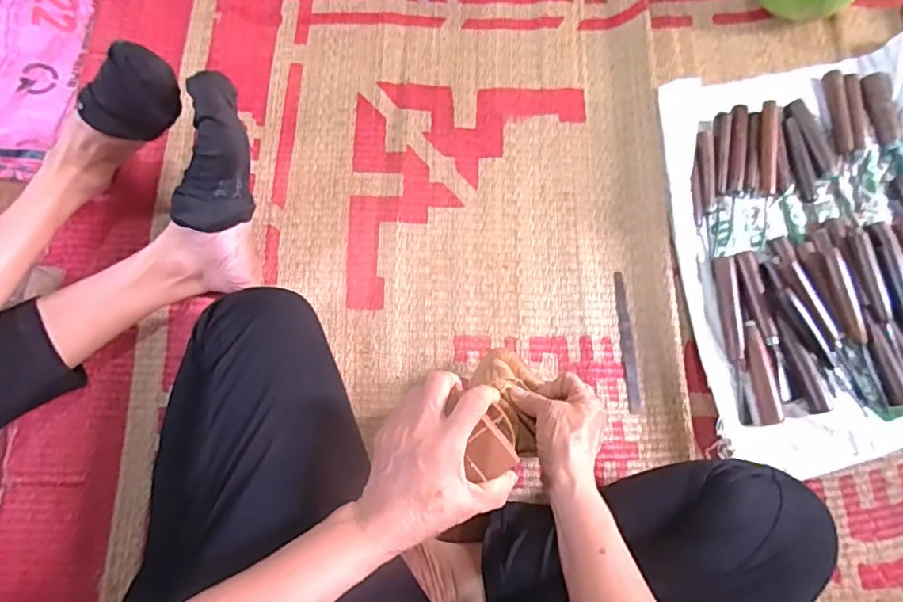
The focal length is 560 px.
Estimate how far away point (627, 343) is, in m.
0.644
